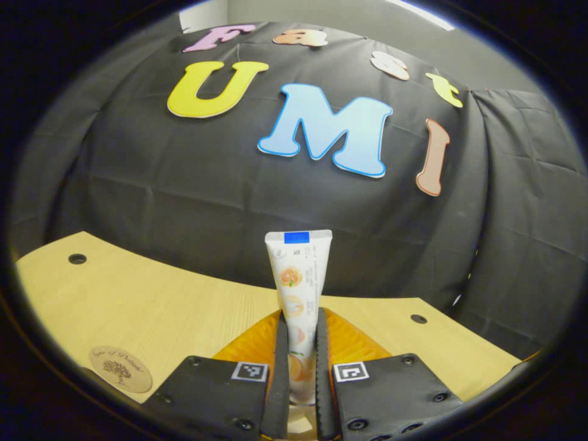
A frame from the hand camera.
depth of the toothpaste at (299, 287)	10.2 centimeters
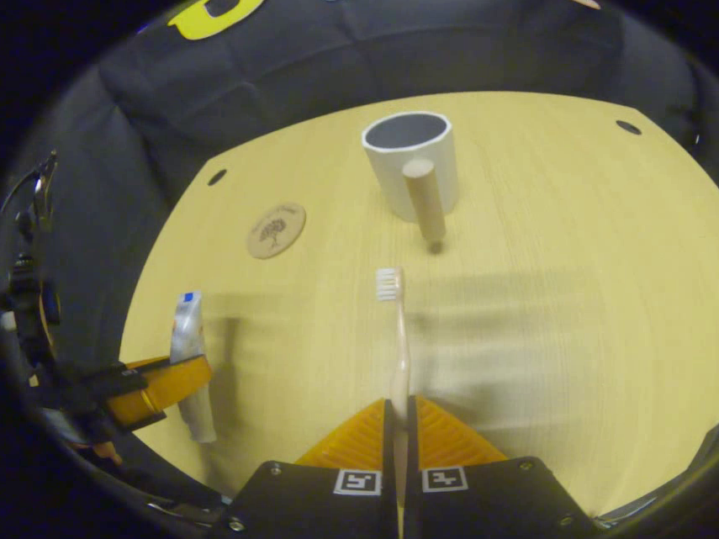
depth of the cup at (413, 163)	17.0 centimeters
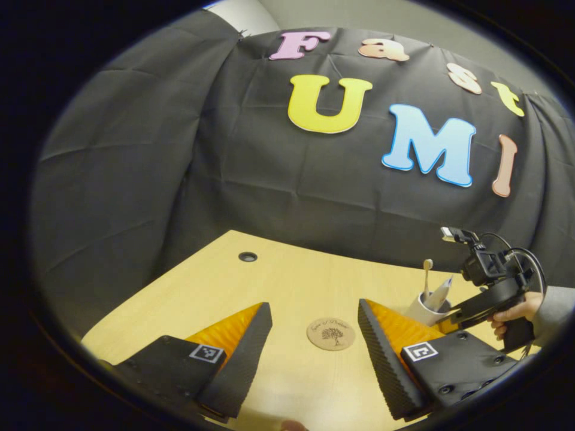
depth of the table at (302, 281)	50.1 centimeters
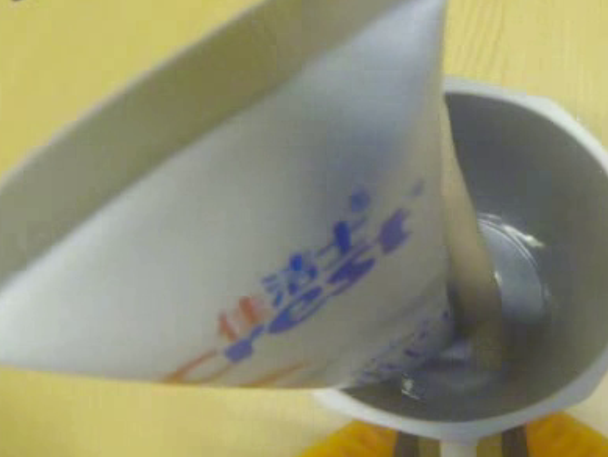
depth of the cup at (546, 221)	12.0 centimeters
